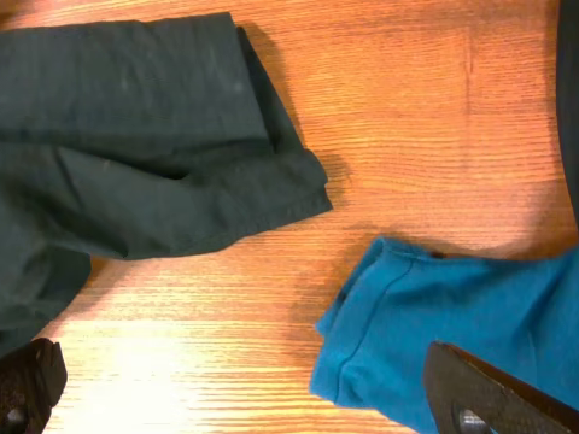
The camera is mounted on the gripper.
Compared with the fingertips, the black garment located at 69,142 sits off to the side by 12.0 cm left.
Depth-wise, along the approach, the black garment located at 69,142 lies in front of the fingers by 18.9 cm.
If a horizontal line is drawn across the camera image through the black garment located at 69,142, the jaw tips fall below it.
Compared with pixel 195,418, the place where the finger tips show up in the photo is higher.
